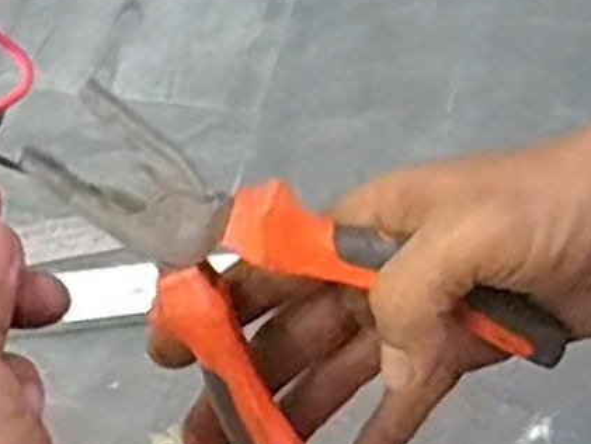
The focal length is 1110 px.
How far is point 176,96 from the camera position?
0.908m

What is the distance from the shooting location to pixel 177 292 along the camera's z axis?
0.342m

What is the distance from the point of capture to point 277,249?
1.097 feet

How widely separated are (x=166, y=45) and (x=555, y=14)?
0.323 metres

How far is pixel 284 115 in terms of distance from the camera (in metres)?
0.876

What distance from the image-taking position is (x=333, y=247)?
1.114 ft

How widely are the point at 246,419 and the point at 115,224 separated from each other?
0.075 meters

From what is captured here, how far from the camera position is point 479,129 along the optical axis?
0.844m

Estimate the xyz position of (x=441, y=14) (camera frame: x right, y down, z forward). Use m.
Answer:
(0.120, -0.171, 0.911)

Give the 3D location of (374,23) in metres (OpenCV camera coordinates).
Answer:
(0.065, -0.164, 0.917)

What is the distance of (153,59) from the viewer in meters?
0.935

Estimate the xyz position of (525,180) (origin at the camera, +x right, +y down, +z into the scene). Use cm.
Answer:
(6.8, -1.2, 32.3)

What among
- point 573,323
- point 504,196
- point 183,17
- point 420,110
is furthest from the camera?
point 183,17

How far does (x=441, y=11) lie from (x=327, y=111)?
13.4cm

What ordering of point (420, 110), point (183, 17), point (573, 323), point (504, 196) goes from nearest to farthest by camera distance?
point (504, 196), point (573, 323), point (420, 110), point (183, 17)

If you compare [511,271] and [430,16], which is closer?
[511,271]

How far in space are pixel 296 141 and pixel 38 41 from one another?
0.253 metres

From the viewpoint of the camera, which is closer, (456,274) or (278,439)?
(456,274)

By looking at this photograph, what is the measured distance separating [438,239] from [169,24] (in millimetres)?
671

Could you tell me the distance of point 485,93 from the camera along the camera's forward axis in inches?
34.17

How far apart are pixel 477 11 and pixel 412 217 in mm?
596

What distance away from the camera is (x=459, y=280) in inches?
12.68

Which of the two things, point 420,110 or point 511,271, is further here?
point 420,110
